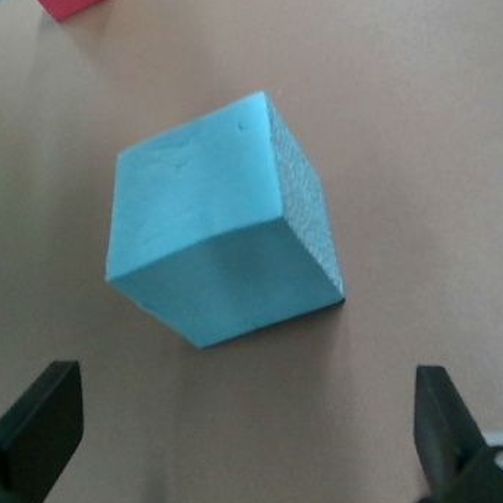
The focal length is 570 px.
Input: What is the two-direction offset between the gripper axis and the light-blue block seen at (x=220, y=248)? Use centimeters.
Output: 1.1 cm to the left, 3.4 cm up
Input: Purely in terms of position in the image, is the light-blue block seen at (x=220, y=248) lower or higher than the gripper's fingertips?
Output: higher
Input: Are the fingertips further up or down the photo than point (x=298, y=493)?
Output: up
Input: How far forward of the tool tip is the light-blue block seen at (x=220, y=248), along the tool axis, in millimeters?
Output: 17 mm
